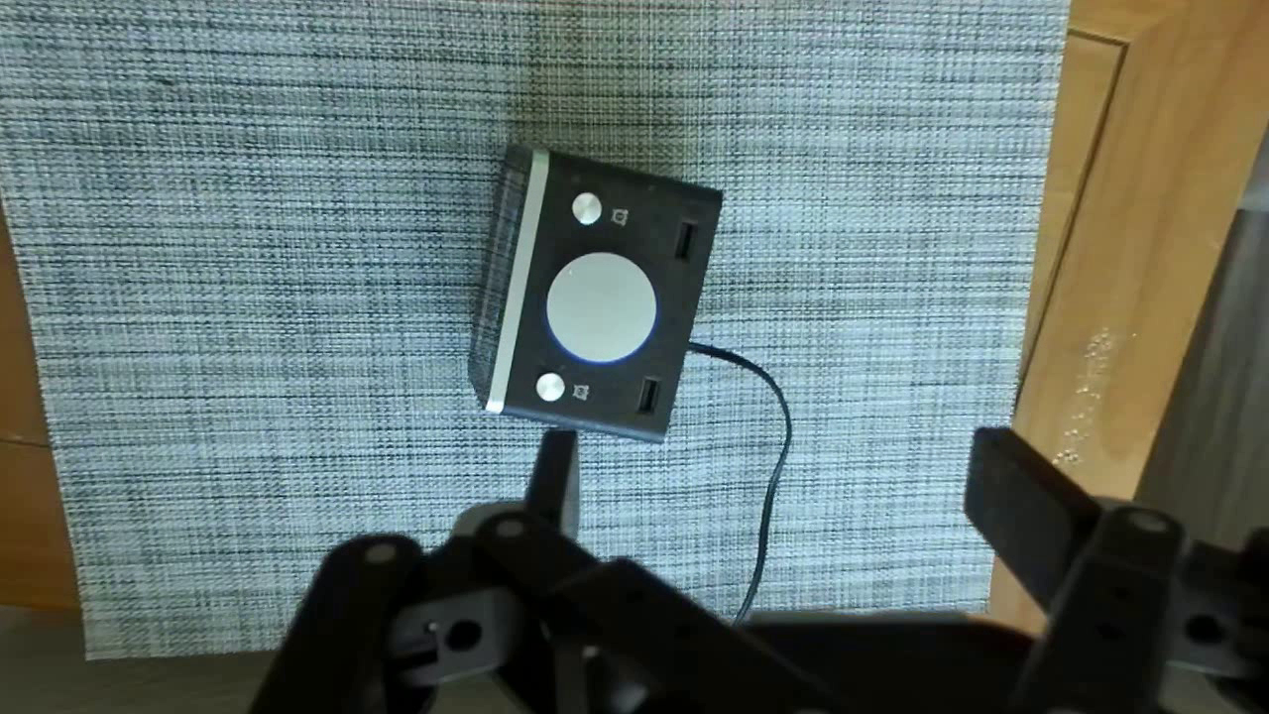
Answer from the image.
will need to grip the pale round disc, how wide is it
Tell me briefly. 0.040 m or so.
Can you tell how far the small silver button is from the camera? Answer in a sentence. It's about 0.256 m away.
